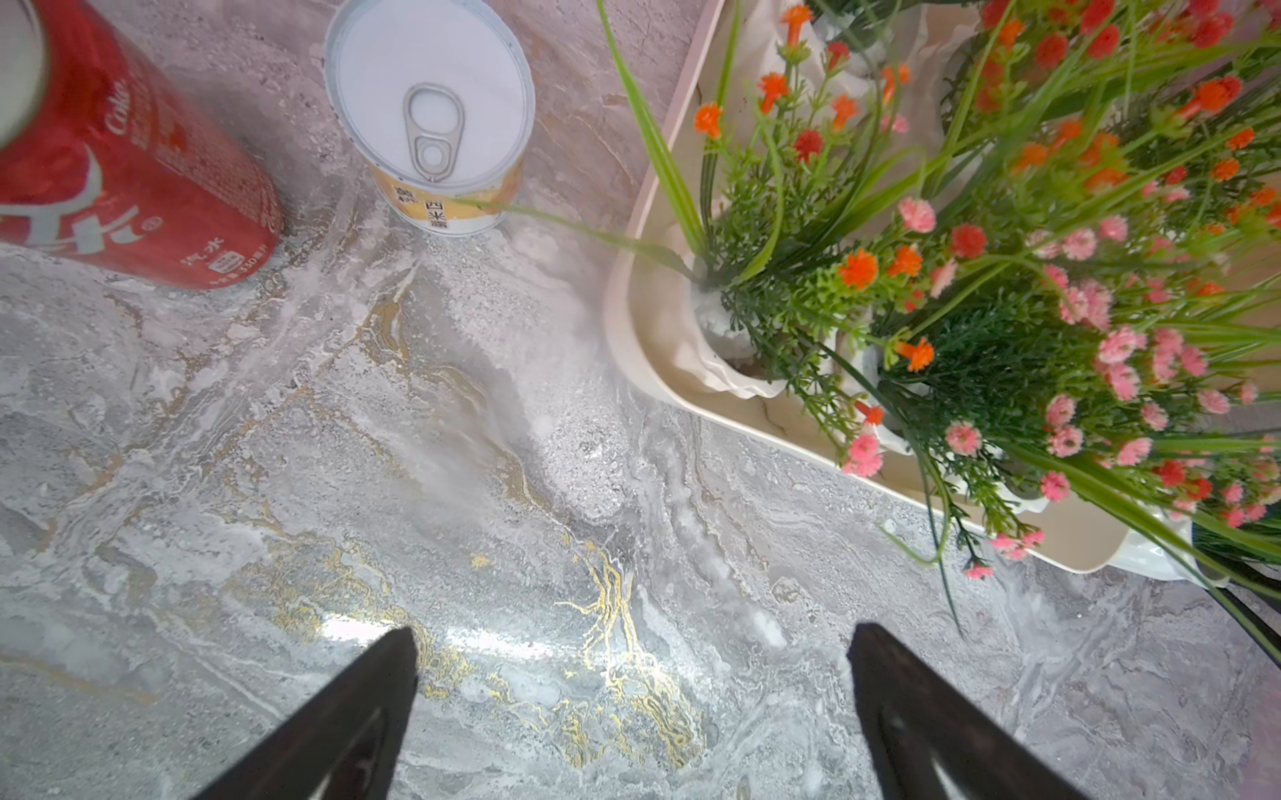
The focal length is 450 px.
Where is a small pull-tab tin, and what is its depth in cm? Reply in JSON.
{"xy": [434, 145], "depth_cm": 17.4}
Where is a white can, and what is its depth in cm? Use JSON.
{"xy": [429, 85], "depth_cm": 17.2}
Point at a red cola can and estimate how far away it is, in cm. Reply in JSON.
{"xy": [131, 190], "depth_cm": 12.4}
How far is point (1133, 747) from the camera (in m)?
0.422
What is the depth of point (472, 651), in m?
0.241
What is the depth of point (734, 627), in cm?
28.9
